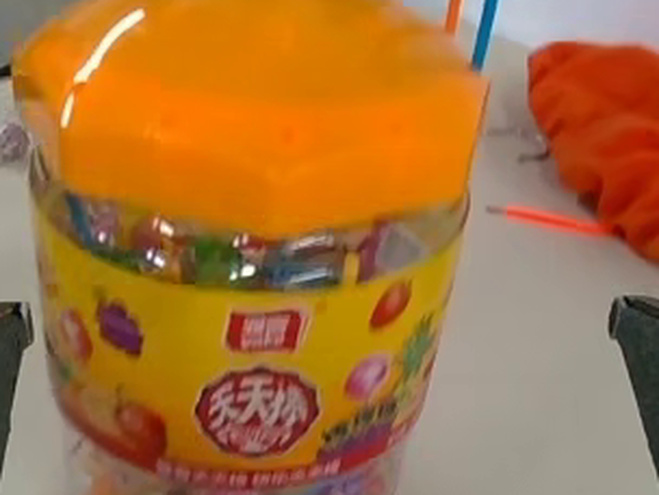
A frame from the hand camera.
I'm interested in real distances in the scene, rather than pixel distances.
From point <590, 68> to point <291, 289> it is 48.1 cm.
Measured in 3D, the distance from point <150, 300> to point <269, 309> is 3.3 cm.
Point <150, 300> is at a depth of 23.3 cm.
